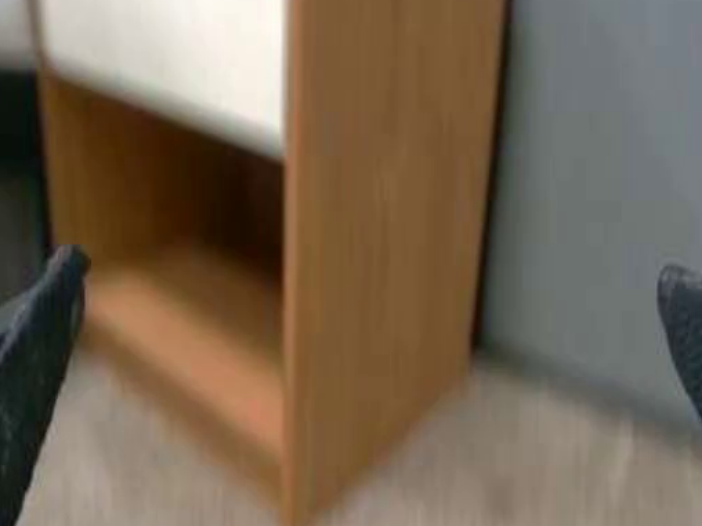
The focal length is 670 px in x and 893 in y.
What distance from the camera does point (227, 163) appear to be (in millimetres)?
965

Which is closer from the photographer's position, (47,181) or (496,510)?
(496,510)

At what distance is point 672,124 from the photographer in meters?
0.70

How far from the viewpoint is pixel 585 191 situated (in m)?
0.76

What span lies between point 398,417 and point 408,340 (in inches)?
2.31

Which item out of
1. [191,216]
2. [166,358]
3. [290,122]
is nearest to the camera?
[290,122]

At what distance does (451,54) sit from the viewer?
649mm

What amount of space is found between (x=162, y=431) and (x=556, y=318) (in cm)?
46.2

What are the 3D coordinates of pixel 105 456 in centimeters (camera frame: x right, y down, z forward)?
(-21.7, 12.8, 58.6)

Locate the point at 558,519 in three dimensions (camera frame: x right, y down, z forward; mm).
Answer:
(172, 160, 564)

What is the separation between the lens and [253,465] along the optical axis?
22.27 inches

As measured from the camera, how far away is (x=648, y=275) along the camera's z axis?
2.438 feet

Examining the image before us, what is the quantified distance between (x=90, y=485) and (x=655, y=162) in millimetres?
598

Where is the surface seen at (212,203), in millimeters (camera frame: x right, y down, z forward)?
(-197, -63, 958)

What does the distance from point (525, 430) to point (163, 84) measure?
1.377 ft

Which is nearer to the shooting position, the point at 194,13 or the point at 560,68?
the point at 194,13

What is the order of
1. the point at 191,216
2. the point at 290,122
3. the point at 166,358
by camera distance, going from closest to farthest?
the point at 290,122 < the point at 166,358 < the point at 191,216

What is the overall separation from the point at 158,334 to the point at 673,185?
54.8 cm

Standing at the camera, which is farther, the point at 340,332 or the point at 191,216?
the point at 191,216

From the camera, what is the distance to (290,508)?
53.2 cm

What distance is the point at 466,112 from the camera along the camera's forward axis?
693mm

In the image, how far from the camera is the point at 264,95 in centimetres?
51.9

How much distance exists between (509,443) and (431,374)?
0.11 metres
